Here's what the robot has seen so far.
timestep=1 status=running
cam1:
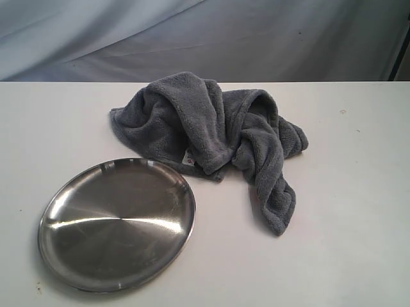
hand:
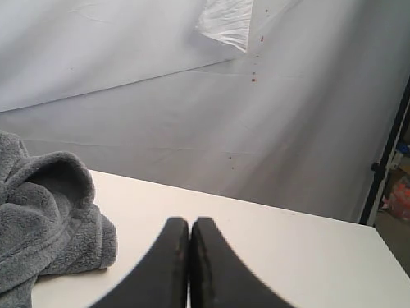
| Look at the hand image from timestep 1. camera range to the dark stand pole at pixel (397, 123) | 1.22 m |
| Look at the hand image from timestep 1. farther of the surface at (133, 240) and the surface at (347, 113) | the surface at (347, 113) |
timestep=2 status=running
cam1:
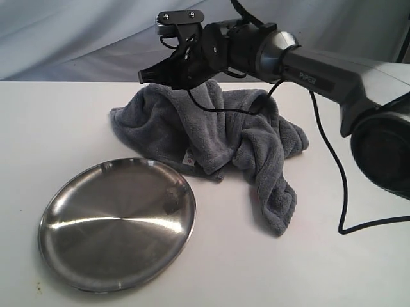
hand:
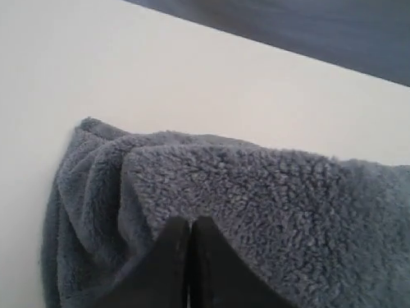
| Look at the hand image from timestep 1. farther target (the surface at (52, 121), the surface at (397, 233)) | the surface at (397, 233) |
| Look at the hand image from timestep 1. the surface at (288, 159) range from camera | 1.26 m |
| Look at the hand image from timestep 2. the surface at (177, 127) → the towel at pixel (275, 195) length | 0.16 m |
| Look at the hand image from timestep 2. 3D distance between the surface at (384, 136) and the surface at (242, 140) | 0.09 m |
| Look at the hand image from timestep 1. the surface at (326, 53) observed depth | 1.18 m |
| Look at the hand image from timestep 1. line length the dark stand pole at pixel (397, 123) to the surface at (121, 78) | 0.81 m |
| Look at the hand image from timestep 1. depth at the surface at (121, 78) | 1.16 m |
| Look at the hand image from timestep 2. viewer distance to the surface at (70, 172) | 0.26 m |
